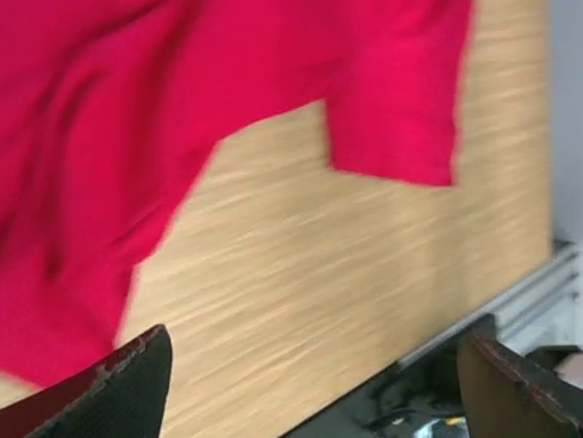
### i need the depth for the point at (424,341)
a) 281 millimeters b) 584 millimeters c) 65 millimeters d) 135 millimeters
b)

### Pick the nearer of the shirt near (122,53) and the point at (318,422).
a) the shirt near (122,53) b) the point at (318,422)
a)

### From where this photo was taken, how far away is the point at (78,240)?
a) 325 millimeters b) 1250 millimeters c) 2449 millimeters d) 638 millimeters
a)

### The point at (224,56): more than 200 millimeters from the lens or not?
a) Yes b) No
a)

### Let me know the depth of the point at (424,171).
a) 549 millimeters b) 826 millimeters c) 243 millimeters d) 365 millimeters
a)

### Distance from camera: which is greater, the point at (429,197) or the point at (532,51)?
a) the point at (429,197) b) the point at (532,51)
b)

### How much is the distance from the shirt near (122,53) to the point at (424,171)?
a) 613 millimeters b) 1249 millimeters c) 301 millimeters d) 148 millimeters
c)

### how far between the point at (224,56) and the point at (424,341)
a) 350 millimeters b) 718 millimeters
a)

